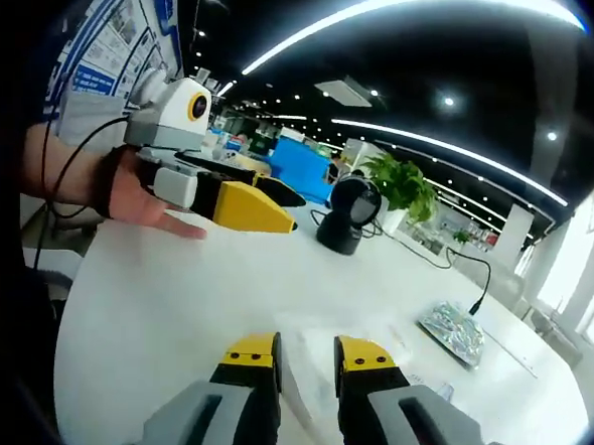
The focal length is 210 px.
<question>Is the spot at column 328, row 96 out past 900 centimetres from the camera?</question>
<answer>No</answer>
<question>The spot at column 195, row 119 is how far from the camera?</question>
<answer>Looks like 16.5 centimetres.</answer>
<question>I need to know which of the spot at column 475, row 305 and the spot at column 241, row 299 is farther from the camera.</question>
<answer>The spot at column 475, row 305 is more distant.</answer>
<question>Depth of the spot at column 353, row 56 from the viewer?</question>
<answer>Somewhere near 254.5 centimetres.</answer>
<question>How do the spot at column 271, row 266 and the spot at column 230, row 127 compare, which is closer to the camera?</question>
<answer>The nearer one is the spot at column 271, row 266.</answer>
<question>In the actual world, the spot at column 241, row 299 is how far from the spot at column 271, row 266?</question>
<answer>Looks like 7.5 centimetres.</answer>
